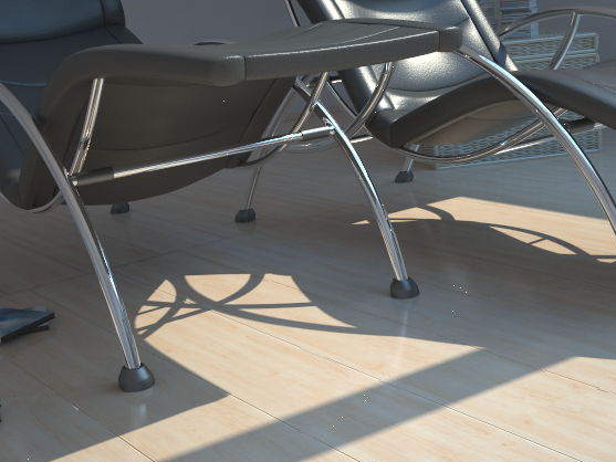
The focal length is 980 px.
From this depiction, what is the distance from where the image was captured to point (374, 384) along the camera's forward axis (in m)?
2.00

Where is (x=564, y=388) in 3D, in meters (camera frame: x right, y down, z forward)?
(0.50, 0.30, 1.88)

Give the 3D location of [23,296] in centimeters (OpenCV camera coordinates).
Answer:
(-82, 19, 288)

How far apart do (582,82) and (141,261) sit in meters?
1.52

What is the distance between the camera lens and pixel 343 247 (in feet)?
10.1

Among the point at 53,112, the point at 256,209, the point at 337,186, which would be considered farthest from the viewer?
the point at 337,186

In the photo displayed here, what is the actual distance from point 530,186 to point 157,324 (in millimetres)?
1717

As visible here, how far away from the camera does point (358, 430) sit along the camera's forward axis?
1.80 m

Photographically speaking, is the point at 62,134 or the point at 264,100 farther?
the point at 264,100

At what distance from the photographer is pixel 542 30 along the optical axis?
4.63m

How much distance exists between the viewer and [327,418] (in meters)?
1.87

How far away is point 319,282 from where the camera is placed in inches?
107

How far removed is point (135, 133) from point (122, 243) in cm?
99

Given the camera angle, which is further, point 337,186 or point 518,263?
point 337,186

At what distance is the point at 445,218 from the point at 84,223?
1481 millimetres

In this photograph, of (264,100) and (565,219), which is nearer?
(264,100)

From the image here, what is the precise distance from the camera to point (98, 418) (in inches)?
78.0

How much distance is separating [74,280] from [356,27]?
1.28 meters

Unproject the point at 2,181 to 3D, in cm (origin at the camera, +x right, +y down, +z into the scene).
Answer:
(-82, -13, 269)

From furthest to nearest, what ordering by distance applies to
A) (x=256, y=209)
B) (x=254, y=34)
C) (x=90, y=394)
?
(x=254, y=34) > (x=256, y=209) > (x=90, y=394)

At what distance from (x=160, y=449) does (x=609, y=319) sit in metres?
1.05

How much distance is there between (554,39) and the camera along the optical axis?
4.04 meters

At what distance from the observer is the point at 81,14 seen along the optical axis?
3.39 m
